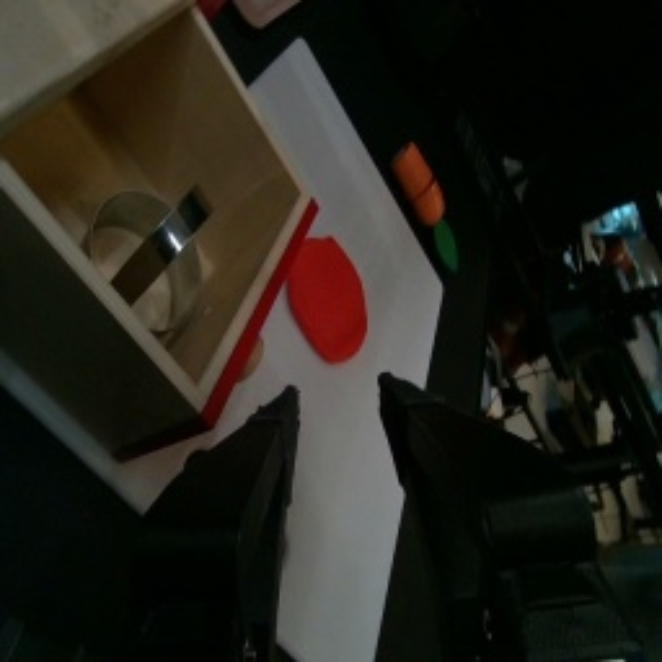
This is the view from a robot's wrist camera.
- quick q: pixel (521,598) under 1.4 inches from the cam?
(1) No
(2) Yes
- 1
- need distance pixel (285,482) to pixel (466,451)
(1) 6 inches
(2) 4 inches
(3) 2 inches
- 3
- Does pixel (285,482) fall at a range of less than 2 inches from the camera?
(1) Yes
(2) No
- 2
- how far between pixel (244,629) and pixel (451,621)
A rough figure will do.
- 2 inches
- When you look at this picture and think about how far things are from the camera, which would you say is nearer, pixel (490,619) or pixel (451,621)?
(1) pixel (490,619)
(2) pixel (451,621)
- 1
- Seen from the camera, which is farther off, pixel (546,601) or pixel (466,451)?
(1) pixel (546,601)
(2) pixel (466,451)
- 2
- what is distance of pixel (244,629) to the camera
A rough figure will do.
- 3 inches
